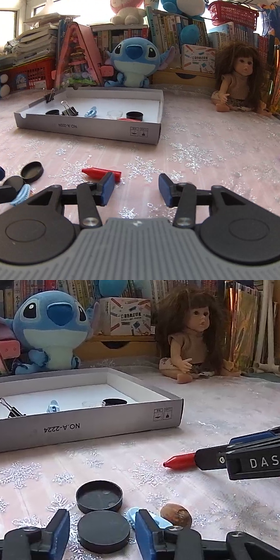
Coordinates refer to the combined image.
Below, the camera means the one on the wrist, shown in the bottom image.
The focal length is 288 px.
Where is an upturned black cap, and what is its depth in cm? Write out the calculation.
Pixel: (100, 496)
Edge pixels: (76, 497), (122, 495)
Span in the image = √((122 - 76)² + (497 - 495)²) = 46 px
Real span ≈ 3.4 cm
Distance from the camera = focal length × real span / span in the image = 288 × 3.4 / 46 = 21.3 cm
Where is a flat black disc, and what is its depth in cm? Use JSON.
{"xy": [104, 531], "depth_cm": 16.9}
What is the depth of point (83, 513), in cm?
19.5
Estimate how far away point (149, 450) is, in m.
0.288
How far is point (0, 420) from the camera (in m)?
0.255
